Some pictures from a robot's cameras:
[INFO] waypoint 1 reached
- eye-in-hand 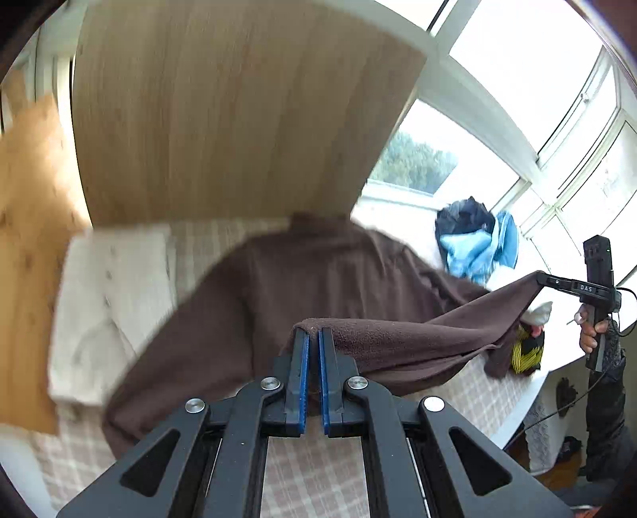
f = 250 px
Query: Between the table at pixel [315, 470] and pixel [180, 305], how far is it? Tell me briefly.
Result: Straight line: 303 mm.
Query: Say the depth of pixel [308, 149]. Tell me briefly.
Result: It's 388 mm away.
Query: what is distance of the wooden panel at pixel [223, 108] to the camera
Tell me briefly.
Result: Roughly 279 mm from the viewpoint.
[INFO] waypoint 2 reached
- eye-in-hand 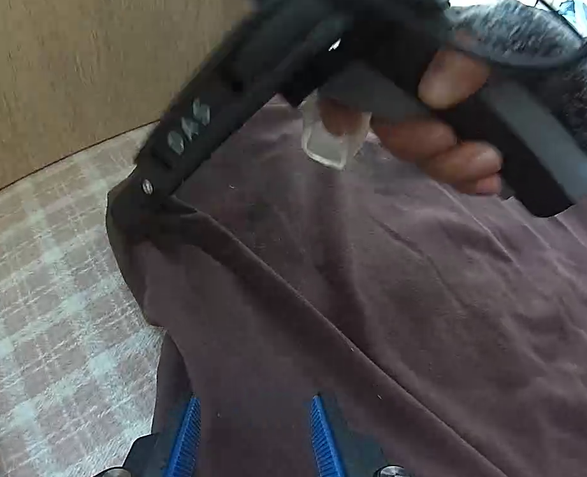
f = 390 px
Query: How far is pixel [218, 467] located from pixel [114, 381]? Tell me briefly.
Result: Close to 84 mm.
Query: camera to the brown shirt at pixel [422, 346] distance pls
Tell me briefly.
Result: 185 mm from the camera.
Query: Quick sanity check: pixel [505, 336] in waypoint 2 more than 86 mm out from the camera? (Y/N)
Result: Y
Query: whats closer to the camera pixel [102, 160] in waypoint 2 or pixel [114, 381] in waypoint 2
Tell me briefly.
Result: Pixel [114, 381] in waypoint 2 is in front.
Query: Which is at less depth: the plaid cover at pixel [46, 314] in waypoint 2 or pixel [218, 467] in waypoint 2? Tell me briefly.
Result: Closer: pixel [218, 467] in waypoint 2
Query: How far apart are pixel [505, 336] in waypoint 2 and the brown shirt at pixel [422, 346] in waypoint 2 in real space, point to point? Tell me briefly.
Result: 58 mm or so.
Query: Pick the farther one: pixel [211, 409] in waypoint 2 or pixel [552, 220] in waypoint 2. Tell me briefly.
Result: Pixel [552, 220] in waypoint 2.
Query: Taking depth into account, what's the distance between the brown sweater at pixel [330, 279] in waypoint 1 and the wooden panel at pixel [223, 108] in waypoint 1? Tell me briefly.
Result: It's about 331 mm.
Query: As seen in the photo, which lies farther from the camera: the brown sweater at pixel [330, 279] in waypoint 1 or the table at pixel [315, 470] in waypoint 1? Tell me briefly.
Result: That would be the brown sweater.
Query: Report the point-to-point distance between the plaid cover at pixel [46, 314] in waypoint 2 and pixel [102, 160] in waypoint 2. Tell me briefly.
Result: They're about 148 mm apart.
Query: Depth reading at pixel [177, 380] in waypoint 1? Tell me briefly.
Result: I'd estimate 244 mm.
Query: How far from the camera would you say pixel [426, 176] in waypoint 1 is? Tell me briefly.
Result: Maybe 706 mm.
